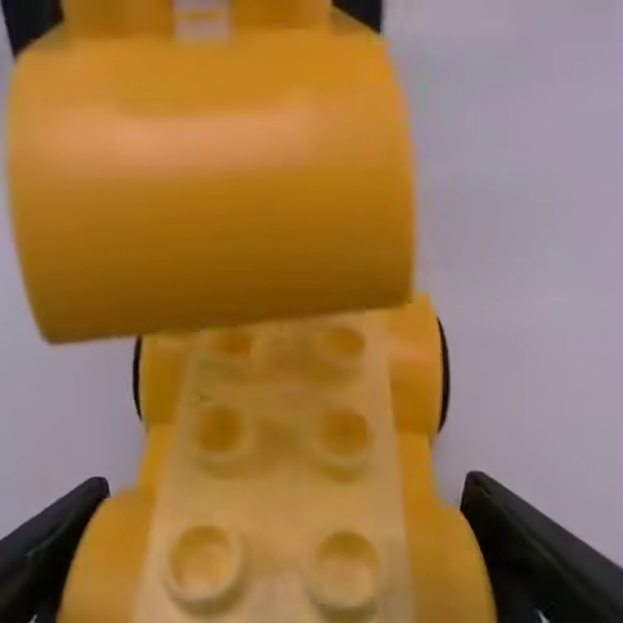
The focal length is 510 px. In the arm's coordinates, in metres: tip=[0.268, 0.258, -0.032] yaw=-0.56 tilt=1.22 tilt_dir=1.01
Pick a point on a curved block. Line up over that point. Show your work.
Curved block: at (213, 190)
Spot straight below the gripper: (288, 504)
Offset right in the picture ~ -0.006 m
Offset up in the picture ~ -0.005 m (measured in the arm's xy plane; from this camera angle, the point appears above the landing spot)
Picture right, in the arm's axes = (cos(yaw), sin(yaw)) = (cos(-0.56), sin(-0.56)) = (0.847, -0.531)
Picture up, in the arm's axes = (-sin(yaw), cos(yaw)) = (0.531, 0.847)
Move = offset right * picture right + offset up * picture up = -0.006 * (0.847, -0.531) + (-0.005) * (0.531, 0.847) = (-0.008, -0.001) m
Goal = tip + move = (0.268, 0.258) + (-0.008, -0.001) = (0.260, 0.257) m
Distance to move = sqrt((-0.008)**2 + (-0.001)**2) = 0.008 m
Already lined up (within 0.02 m)? 0.008 < 0.02, so yes
